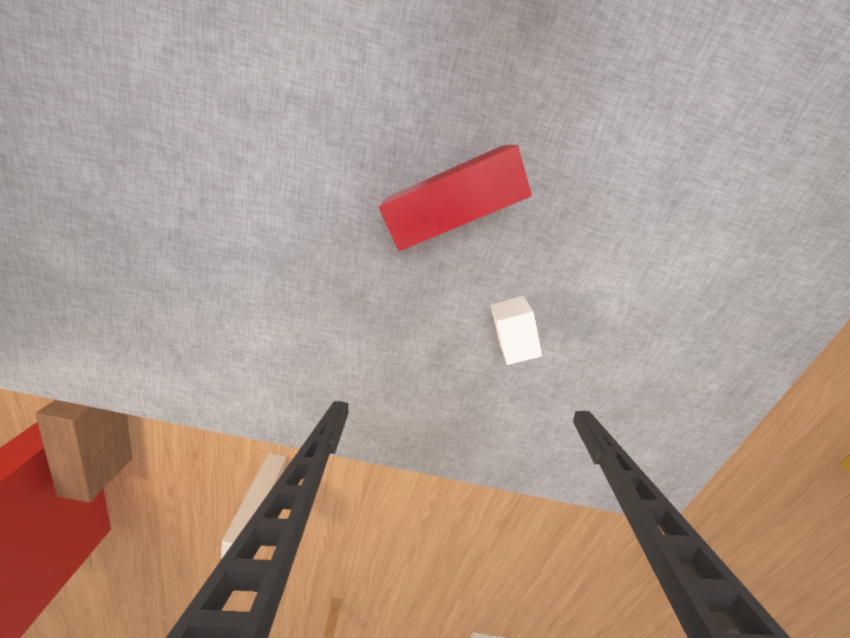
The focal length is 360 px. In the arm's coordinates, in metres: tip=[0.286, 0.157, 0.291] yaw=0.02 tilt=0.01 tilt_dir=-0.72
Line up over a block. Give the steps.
Block: pixel (456, 196)
Going straight down, the gripper lands at: (444, 266)
Offset right in the picture ~ 0.003 m
Offset up in the picture ~ 0.075 m
Picture right, in the arm's axes = (cos(yaw), sin(yaw)) = (cos(0.02), sin(0.02)) = (1.000, 0.020)
Picture up, in the arm's axes = (-sin(yaw), cos(yaw)) = (-0.020, 1.000)
Move = offset right * picture right + offset up * picture up = 0.003 * (1.000, 0.020) + 0.075 * (-0.020, 1.000) = (0.002, 0.075) m
New position = tip + move = (0.286, 0.157) + (0.002, 0.075) = (0.288, 0.232) m
Length of the move = sqrt(0.002**2 + 0.075**2) = 0.075 m
Lined up before the move (within 0.02 m)? 0.075 >= 0.02, so no
